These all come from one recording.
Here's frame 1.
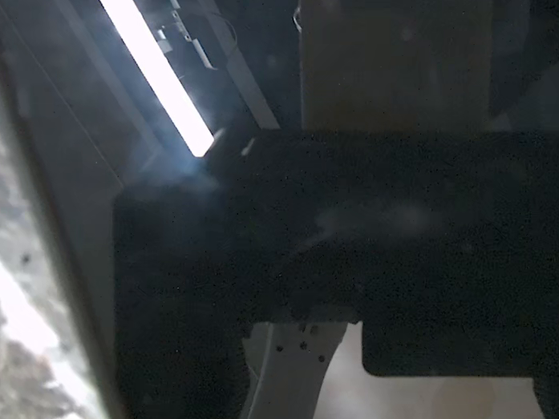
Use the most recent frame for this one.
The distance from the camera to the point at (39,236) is 79 millimetres.
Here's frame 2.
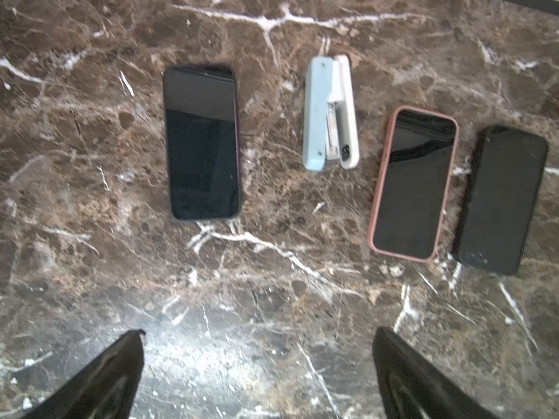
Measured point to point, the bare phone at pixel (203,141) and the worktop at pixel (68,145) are 139 millimetres apart.
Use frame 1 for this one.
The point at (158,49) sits 65 millimetres from the camera.
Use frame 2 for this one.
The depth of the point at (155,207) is 235 millimetres.
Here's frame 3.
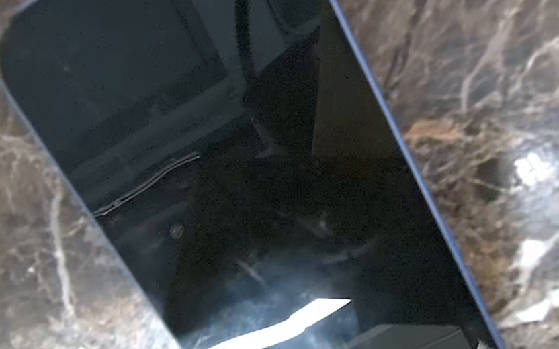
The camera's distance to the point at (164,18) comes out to 96 millimetres.
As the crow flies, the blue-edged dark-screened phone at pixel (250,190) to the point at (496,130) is 57 millimetres.
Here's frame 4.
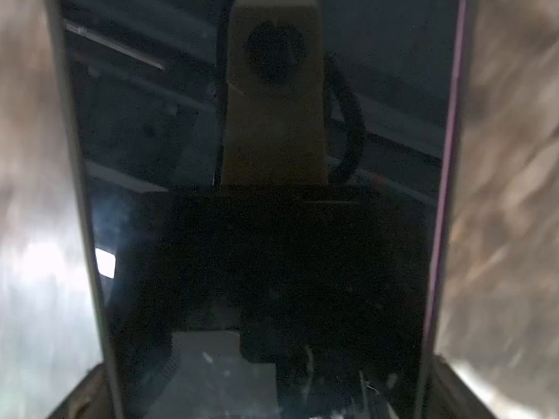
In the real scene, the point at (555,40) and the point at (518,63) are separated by 8 millimetres, point to point.
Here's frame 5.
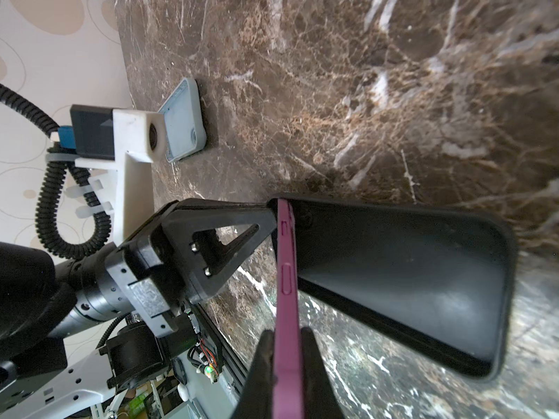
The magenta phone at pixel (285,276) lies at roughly 103 millimetres from the camera.
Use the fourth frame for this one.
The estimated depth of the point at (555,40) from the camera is 79 millimetres.
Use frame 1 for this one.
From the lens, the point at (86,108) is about 69 millimetres away.
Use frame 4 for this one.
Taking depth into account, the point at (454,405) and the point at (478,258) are 33 millimetres apart.
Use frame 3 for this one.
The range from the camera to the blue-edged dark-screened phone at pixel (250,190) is 105 millimetres.
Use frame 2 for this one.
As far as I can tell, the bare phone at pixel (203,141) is 234 millimetres from the camera.
